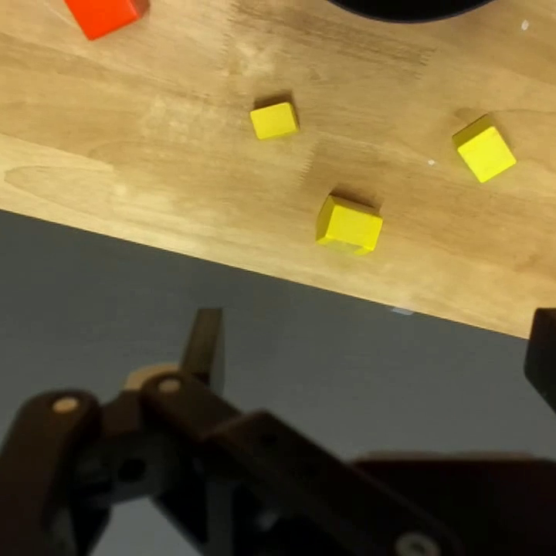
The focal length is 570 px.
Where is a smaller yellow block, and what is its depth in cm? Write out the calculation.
Position in the image: (482, 147)
Endpoints: (469, 125), (498, 174)
Size in pixels = sqrt((498 - 469)^2 + (174 - 125)^2) = 57 px
True size ≈ 4.1 cm
Depth = focal length * true size / size in pixels = 570 * 4.1 / 57 = 41.0 cm
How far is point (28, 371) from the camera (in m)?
0.623
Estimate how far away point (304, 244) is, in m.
0.481
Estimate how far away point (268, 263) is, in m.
0.497
